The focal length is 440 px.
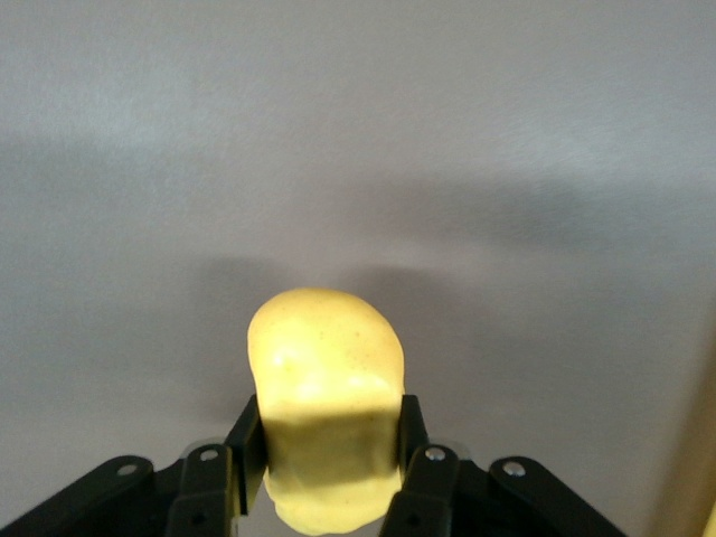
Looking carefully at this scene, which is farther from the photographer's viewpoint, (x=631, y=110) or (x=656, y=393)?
(x=656, y=393)

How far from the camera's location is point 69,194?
20.7cm

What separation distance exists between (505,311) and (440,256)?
0.04 meters

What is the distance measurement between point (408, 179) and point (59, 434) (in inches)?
9.20

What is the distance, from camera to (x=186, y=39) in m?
0.19

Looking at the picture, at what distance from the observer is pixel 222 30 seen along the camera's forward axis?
0.623ft

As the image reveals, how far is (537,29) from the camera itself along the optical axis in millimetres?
189

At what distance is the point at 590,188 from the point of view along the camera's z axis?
206 millimetres

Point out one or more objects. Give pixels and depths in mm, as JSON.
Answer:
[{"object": "potato", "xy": [323, 368], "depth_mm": 133}]

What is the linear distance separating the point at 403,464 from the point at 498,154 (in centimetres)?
14.3

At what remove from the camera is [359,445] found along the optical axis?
0.14 metres

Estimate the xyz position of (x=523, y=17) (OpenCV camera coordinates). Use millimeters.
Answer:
(71, -112, 188)

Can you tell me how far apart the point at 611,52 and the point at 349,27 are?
117mm

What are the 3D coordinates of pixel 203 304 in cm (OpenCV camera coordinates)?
(-8.0, 1.6, 22.0)

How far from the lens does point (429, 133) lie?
0.656 ft

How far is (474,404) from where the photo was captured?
0.23 m

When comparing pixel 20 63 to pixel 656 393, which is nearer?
pixel 20 63
